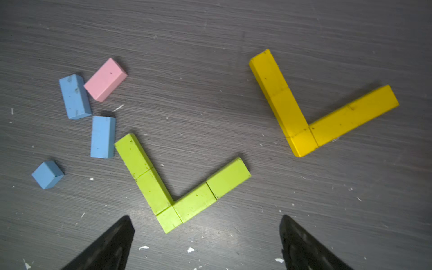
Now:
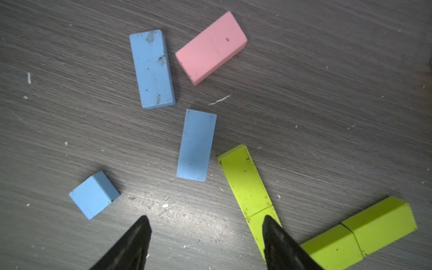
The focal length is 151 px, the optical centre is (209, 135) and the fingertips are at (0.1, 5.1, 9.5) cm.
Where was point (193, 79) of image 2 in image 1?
[94, 98]
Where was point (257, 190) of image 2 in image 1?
[139, 160]
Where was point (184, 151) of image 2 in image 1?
[93, 141]
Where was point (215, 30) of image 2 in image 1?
[104, 69]
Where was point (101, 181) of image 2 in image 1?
[51, 166]
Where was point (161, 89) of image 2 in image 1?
[78, 107]
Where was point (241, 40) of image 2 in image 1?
[119, 72]
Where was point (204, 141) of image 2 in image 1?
[105, 134]
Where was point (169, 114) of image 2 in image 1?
[89, 121]
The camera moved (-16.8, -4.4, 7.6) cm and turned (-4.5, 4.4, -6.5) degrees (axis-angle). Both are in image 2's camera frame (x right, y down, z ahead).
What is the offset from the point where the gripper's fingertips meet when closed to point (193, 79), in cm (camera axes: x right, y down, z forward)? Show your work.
Same point in image 1: (94, 98)
Lens distortion: small
Without the rotation = (94, 98) rotated by (4.5, -4.4, 6.5) degrees = (77, 67)
Shift in x = 77 - 193 = -116 px
Pixels from centre = 77 - 209 = -132 px
Depth = (focal length · move right - pixels from centre · move ahead) / shift = (151 · (-16.8) - (-132) · 7.6) / (-116) = (-2536.8 - (-1003.2)) / (-116) = -1533.6 / (-116) = 13.2 cm
Right of the camera ≈ -1.4 cm
Down from the camera ≈ -4.6 cm
From the fingertips = (right, down, depth) - fingertips = (-1.4, -4.6, 13.2) - (0.1, 5.1, 9.5) = (-1.5, -9.7, 3.7) cm
Between the fingers? no
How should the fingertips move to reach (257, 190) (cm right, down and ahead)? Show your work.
Same point in image 1: (139, 160)
Lens distortion: small
Without the rotation = (139, 160) rotated by (4.5, -4.4, 6.5) degrees = (123, 140)
Shift in x = 123 - 257 = -134 px
Pixels from centre = 123 - 209 = -86 px
Depth = (focal length · move right - pixels from centre · move ahead) / shift = (151 · (-16.8) - (-86) · 7.6) / (-134) = (-2536.8 - (-653.6)) / (-134) = -1883.2 / (-134) = 14.1 cm
Right of the camera ≈ 4.5 cm
Down from the camera ≈ 4.7 cm
From the fingertips = (right, down, depth) - fingertips = (4.5, 4.7, 14.1) - (0.1, 5.1, 9.5) = (4.4, -0.4, 4.6) cm
Between the fingers? no
